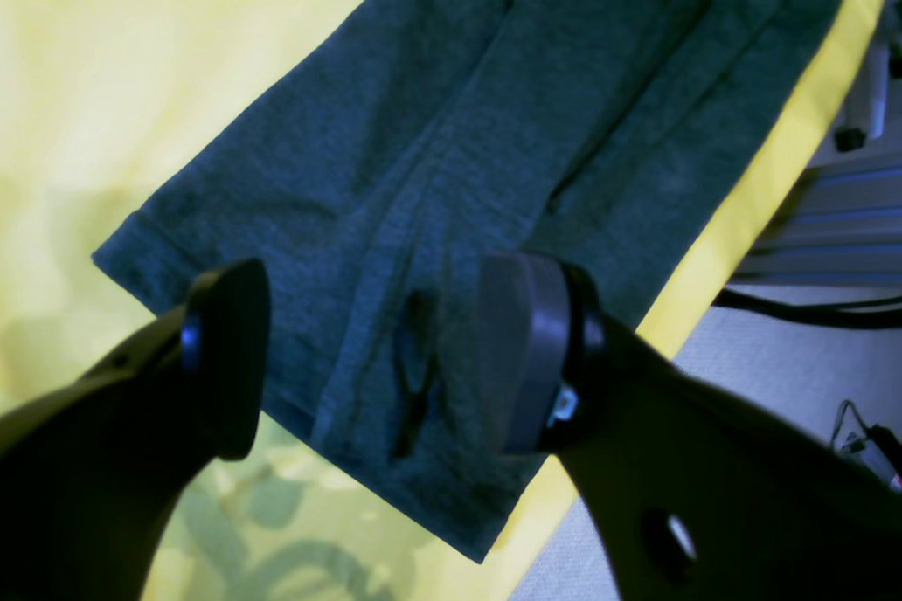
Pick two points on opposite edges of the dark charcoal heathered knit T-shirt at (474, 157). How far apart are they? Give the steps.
Physical size ~ 17.9 cm
Opposite edges: (315, 50), (663, 285)
Apparent size = sqrt((663 - 315)**2 + (285 - 50)**2) = 420 px
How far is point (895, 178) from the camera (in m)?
0.27
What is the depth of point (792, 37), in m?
0.22
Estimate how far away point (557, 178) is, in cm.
18.0
